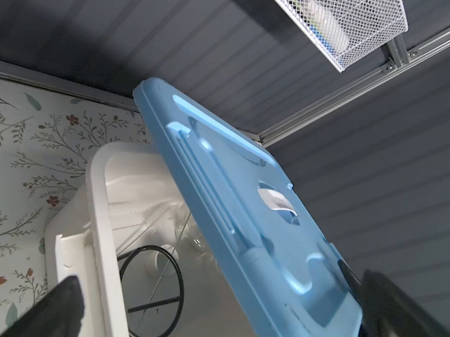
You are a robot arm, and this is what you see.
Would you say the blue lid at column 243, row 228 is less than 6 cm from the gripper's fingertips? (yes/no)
No
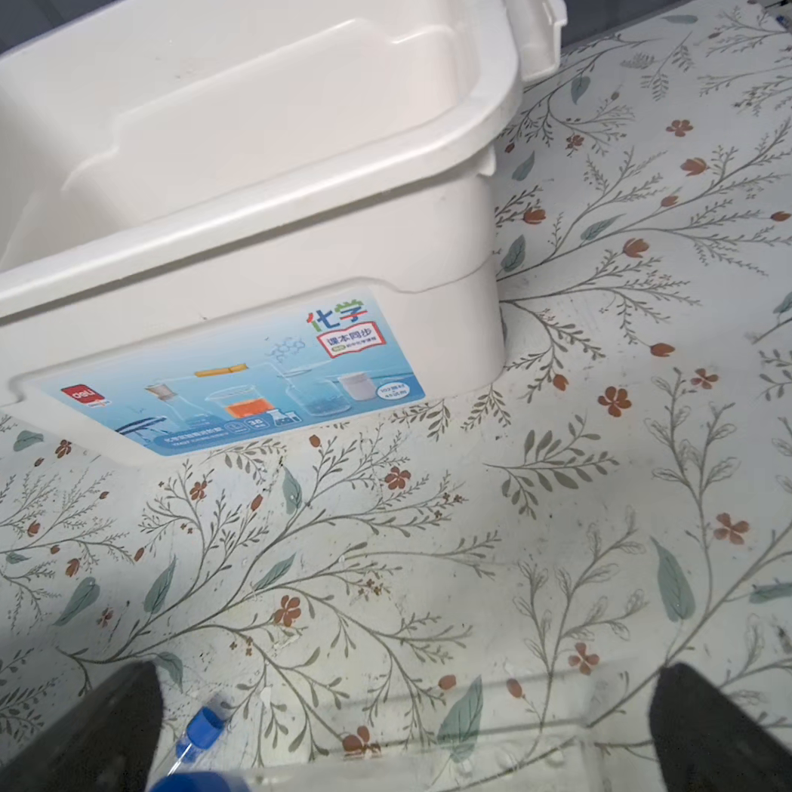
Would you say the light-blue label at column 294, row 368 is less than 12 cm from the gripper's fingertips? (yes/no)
No
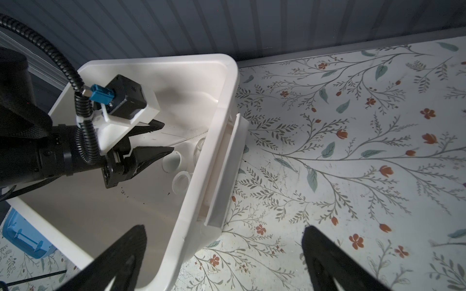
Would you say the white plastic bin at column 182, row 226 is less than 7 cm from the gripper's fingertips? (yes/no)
Yes
